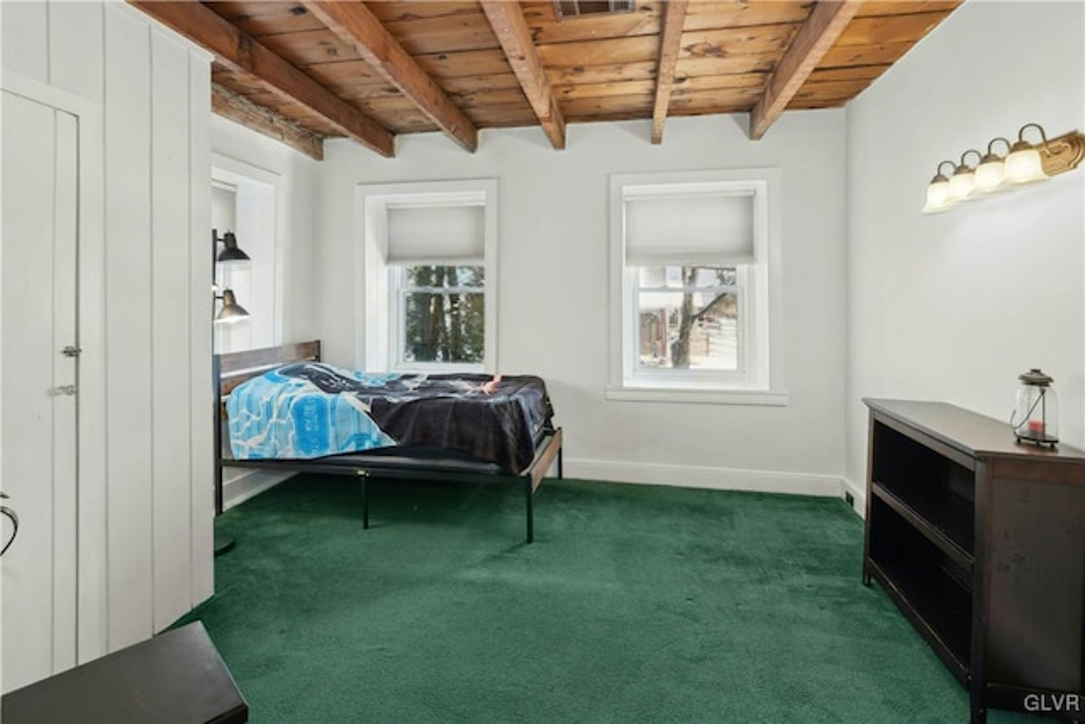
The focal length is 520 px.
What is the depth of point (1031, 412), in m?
1.62
